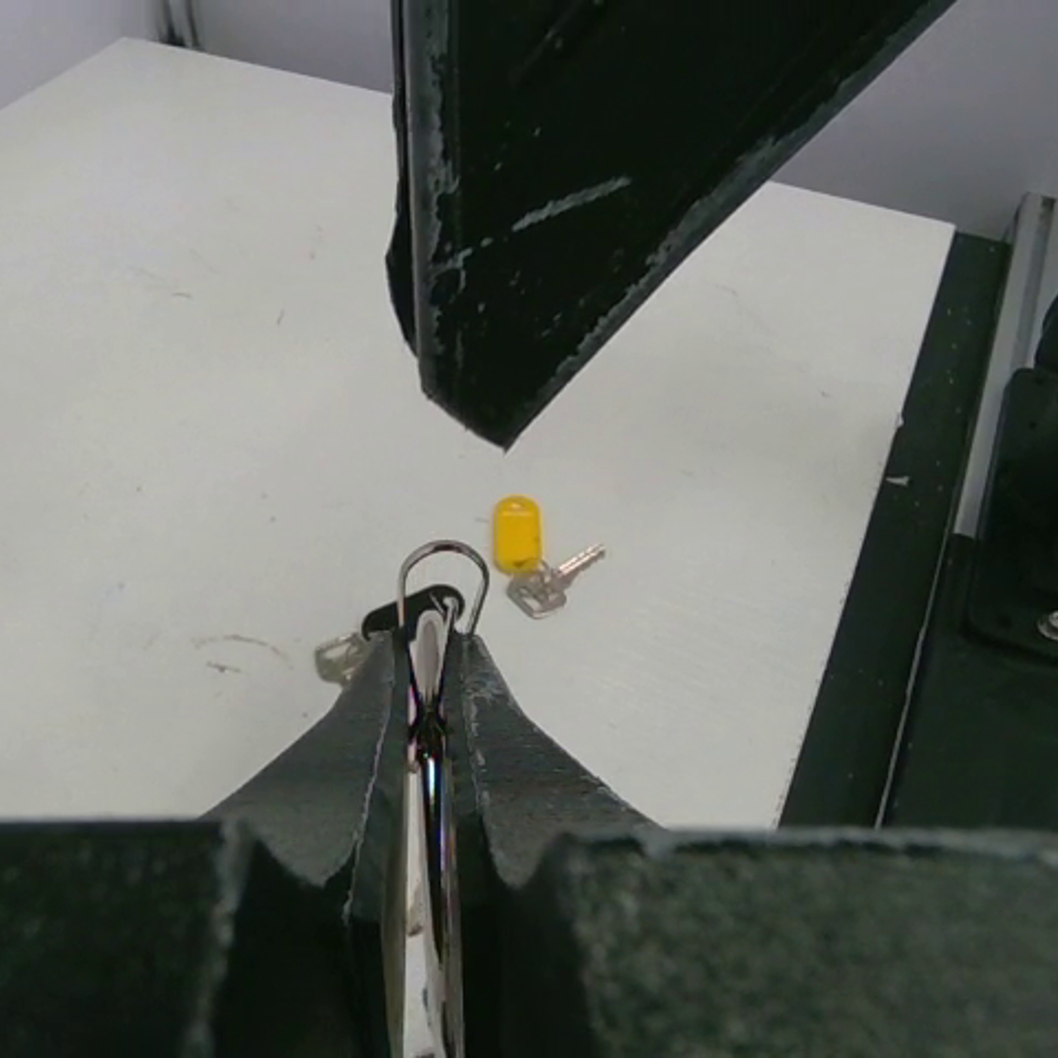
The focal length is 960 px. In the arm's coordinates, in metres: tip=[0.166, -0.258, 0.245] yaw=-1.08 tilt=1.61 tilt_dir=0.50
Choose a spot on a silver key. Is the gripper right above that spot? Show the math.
Silver key: at (536, 589)
Where the gripper would land: (438, 657)
Error right in the picture: about 0.038 m
Error up in the picture: about 0.190 m
Picture right, in the arm's axes = (cos(yaw), sin(yaw)) = (cos(-1.08), sin(-1.08)) = (0.471, -0.882)
Picture up, in the arm's axes = (-sin(yaw), cos(yaw)) = (0.882, 0.471)
Move = error right * picture right + error up * picture up = 0.038 * (0.471, -0.882) + 0.190 * (0.882, 0.471) = (0.185, 0.056) m
New position = tip + move = (0.166, -0.258) + (0.185, 0.056) = (0.351, -0.202) m
Length of the move = sqrt(0.185^2 + 0.056^2) = 0.193 m
Lined up (within 0.02 m)? 0.193 >= 0.02, so no
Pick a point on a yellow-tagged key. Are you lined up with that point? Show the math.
Yellow-tagged key: at (516, 512)
Where the gripper would land: (438, 657)
Error right in the picture: about 0.031 m
Error up in the picture: about 0.234 m
Picture right, in the arm's axes = (cos(yaw), sin(yaw)) = (cos(-1.08), sin(-1.08)) = (0.471, -0.882)
Picture up, in the arm's axes = (-sin(yaw), cos(yaw)) = (0.882, 0.471)
Move = error right * picture right + error up * picture up = 0.031 * (0.471, -0.882) + 0.234 * (0.882, 0.471) = (0.221, 0.083) m
New position = tip + move = (0.166, -0.258) + (0.221, 0.083) = (0.387, -0.175) m
Length of the move = sqrt(0.221^2 + 0.083^2) = 0.236 m
Lined up (within 0.02 m)? 0.236 >= 0.02, so no
